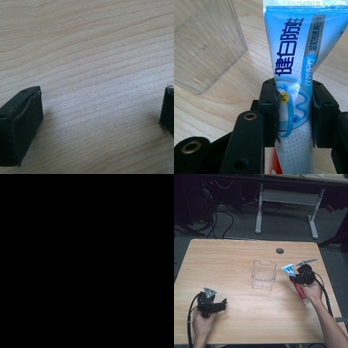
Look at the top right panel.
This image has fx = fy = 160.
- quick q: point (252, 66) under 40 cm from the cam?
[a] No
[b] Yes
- b
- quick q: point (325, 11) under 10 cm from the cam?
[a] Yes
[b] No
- a
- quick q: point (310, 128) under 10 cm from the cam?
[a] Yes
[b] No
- a
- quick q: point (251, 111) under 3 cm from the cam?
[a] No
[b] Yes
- a
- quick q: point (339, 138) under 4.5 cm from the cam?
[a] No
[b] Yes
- a
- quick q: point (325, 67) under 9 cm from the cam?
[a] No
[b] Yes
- a
